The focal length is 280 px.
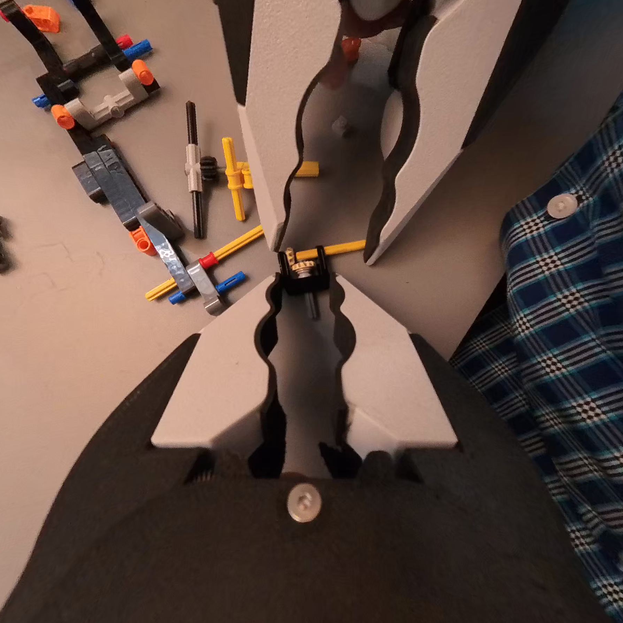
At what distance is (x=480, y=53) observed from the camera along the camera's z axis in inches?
3.39

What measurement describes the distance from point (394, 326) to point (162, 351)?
12.1cm

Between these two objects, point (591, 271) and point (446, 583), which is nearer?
point (446, 583)

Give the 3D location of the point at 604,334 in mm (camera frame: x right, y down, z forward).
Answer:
(116, 9, 113)

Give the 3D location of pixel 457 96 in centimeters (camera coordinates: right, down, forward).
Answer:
(4.9, -7.2, 9.4)

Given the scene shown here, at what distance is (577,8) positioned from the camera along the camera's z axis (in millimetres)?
172

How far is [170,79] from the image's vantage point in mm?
161

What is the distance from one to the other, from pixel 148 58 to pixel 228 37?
0.415ft

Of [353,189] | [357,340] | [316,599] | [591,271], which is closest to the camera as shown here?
[316,599]

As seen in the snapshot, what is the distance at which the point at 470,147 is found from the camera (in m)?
0.16

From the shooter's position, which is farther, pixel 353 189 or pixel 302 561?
pixel 353 189

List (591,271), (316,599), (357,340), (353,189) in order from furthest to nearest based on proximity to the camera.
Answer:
1. (353,189)
2. (591,271)
3. (357,340)
4. (316,599)

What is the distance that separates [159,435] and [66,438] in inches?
5.02

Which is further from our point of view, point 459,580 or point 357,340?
point 357,340

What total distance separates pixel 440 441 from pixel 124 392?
15.2 centimetres

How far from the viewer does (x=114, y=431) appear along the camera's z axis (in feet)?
0.21

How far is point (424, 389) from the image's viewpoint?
0.08 meters

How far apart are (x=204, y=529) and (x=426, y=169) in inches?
5.02

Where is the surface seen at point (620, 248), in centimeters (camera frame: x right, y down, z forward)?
(10.3, -2.1, 9.6)

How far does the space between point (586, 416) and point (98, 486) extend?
0.548 ft

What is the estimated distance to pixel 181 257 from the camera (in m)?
0.15

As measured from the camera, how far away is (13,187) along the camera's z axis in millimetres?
153

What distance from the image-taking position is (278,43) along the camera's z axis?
83 mm
